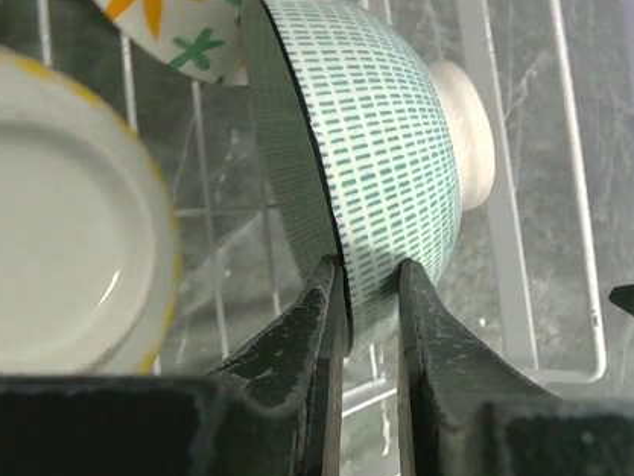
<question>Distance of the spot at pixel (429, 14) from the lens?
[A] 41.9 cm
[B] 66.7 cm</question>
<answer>A</answer>
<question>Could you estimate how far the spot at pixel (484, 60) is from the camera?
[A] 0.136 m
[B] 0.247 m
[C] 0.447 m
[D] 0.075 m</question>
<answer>B</answer>
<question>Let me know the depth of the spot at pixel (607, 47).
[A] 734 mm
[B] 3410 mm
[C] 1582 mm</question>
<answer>A</answer>
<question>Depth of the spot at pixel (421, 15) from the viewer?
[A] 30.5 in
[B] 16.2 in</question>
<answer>B</answer>
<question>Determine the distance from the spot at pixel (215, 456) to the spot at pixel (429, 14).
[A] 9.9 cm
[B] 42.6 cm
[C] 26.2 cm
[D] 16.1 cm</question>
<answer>B</answer>
